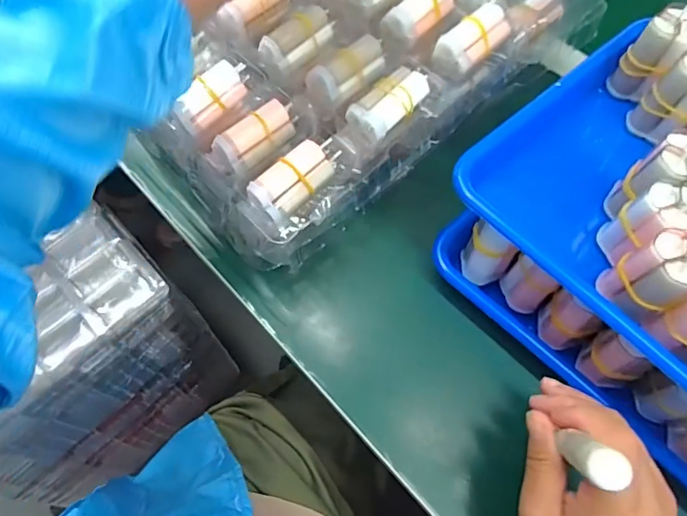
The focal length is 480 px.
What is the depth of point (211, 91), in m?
0.376
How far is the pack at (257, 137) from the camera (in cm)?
37.4
